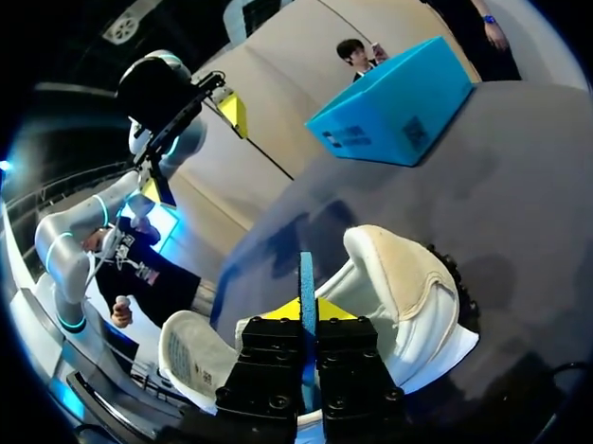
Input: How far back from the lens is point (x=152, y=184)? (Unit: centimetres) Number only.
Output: 14.4
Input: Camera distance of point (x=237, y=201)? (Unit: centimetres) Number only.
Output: 180.4
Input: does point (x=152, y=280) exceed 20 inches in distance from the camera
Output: yes
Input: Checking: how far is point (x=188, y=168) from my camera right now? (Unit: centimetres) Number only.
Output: 163.4
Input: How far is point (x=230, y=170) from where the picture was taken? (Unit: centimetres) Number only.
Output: 160.8
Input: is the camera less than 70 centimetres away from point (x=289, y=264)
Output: yes
